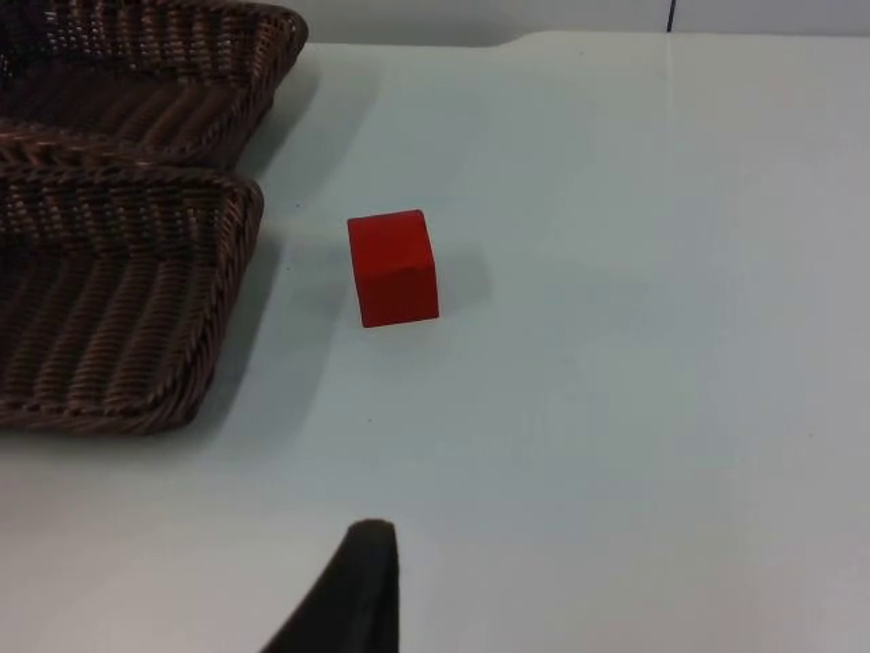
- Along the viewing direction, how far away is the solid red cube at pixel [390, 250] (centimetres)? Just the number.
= 48.5
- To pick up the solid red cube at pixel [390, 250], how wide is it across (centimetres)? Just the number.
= 4.6
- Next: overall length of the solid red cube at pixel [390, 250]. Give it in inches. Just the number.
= 2.6
